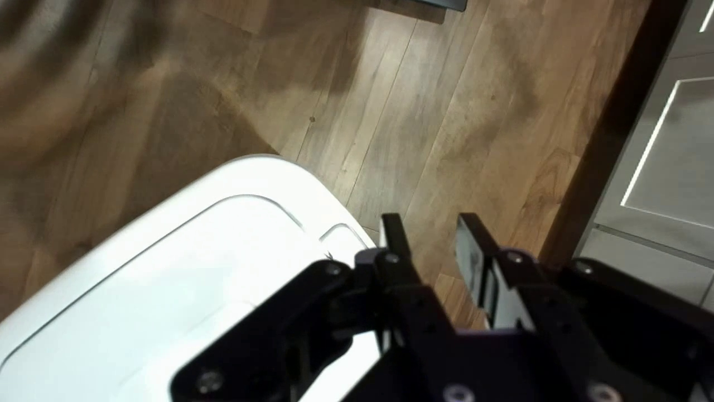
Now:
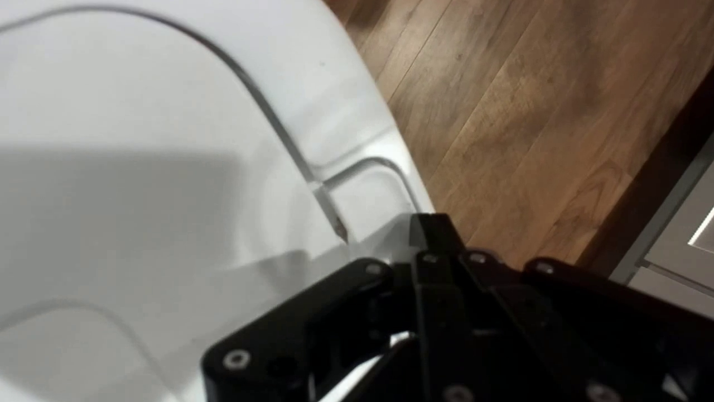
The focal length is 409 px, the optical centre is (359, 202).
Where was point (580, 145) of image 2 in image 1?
[530, 141]
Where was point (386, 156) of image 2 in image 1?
[343, 222]
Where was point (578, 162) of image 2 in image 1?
[531, 154]
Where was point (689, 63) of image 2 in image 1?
[606, 58]
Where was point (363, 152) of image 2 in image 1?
[332, 225]
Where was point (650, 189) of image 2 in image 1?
[594, 165]
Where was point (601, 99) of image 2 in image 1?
[539, 102]
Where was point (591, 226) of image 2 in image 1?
[554, 202]
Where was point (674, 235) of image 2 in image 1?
[612, 200]
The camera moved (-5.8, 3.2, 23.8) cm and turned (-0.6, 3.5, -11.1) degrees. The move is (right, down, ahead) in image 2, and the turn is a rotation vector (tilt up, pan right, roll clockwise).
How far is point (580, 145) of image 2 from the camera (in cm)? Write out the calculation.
Same point in image 1: (530, 141)
Lens distortion: small
Corrected for the turn = (530, 141) rotated by (0.6, -3.5, 11.1) degrees = (510, 169)
Parallax in x = 510 − 580 = -70 px
Pixels from centre = 510 − 359 = 151 px
Depth = (focal length × move right − pixels from centre × move ahead) ÷ parallax = (409 × (-5.8) − 151 × 23.8) ÷ (-70) = (-2372.2 − 3593.8) ÷ (-70) = -5966 ÷ (-70) = 85.2 cm
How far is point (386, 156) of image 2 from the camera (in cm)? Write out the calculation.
Same point in image 1: (343, 222)
Lens distortion: small
Corrected for the turn = (343, 222) rotated by (0.6, -3.5, 11.1) degrees = (315, 212)
Parallax in x = 315 − 386 = -71 px
Pixels from centre = 315 − 359 = -44 px
Depth = (focal length × move right − pixels from centre × move ahead) ÷ parallax = (409 × (-5.8) − (-44) × 23.8) ÷ (-71) = (-2372.2 − (-1047.2)) ÷ (-71) = -1325 ÷ (-71) = 18.7 cm
